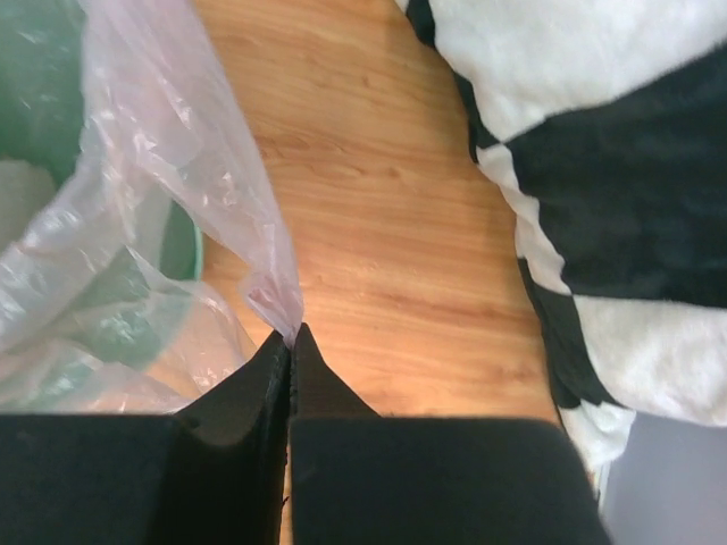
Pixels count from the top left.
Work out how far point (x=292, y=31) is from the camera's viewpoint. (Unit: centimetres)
40.9 centimetres.
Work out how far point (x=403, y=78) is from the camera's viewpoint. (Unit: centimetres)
43.8 centimetres.
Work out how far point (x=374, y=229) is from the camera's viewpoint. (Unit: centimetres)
44.1 centimetres.
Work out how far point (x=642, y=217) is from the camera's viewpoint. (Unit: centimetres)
30.3 centimetres.
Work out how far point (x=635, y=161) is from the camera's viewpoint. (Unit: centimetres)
29.8 centimetres.
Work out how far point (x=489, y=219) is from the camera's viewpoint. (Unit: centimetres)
46.9 centimetres.
